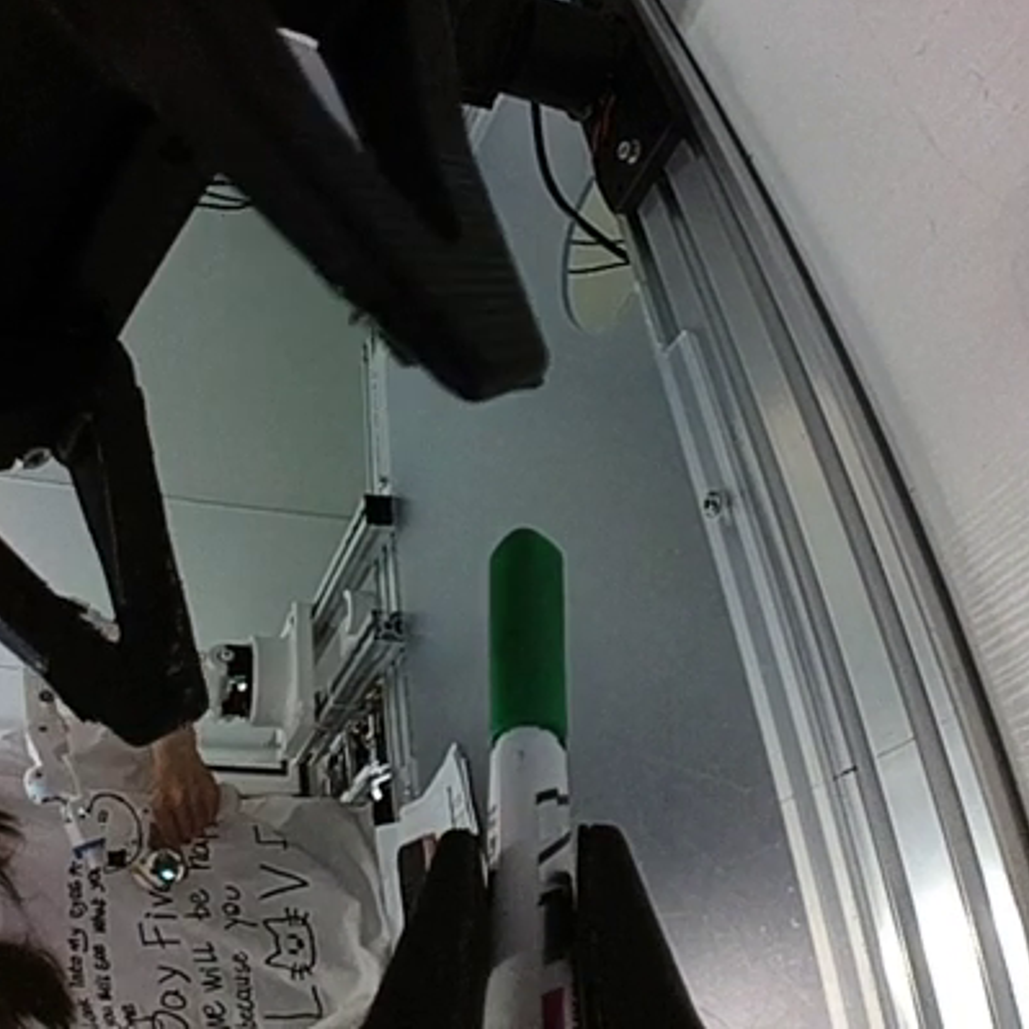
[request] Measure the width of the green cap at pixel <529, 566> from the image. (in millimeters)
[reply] Roughly 11 millimeters.
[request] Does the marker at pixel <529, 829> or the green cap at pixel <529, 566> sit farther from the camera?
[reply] The green cap is further away.
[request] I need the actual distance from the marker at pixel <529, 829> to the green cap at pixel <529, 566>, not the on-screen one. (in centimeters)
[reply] ~5.0 centimeters
